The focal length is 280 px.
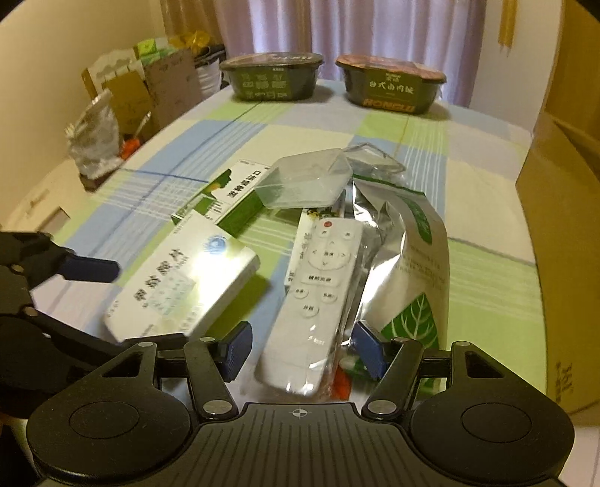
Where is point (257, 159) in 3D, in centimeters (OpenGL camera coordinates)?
(-5.7, 13.7, -36.1)

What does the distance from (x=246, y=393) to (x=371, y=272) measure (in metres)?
0.119

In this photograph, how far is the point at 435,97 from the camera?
0.420 m

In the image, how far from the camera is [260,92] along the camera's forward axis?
47.9 centimetres

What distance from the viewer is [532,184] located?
25.8cm

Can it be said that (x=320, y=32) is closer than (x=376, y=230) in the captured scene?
No

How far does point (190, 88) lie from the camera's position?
1.103 meters

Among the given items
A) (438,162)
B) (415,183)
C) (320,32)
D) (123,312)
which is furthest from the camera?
(320,32)

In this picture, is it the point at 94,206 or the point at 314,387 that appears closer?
the point at 314,387

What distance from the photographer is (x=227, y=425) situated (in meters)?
0.051

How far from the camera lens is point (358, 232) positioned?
0.213m

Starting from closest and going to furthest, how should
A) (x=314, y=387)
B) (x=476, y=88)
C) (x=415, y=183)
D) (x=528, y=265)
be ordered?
(x=314, y=387), (x=528, y=265), (x=415, y=183), (x=476, y=88)

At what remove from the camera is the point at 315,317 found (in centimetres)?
16.6

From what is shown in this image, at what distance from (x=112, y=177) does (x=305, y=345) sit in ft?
1.378

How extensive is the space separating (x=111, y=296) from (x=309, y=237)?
0.201m

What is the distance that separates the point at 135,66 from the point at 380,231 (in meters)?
1.173

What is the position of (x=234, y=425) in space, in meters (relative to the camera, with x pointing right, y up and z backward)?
(-0.014, -0.036, -0.052)

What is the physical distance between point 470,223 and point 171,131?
0.506m

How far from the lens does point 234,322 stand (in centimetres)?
21.3

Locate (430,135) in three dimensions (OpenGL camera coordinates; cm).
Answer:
(21.8, 20.8, -39.7)

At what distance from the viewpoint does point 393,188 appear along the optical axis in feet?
0.780

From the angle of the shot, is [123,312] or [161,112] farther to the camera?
[161,112]

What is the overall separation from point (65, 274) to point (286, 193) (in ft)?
0.680
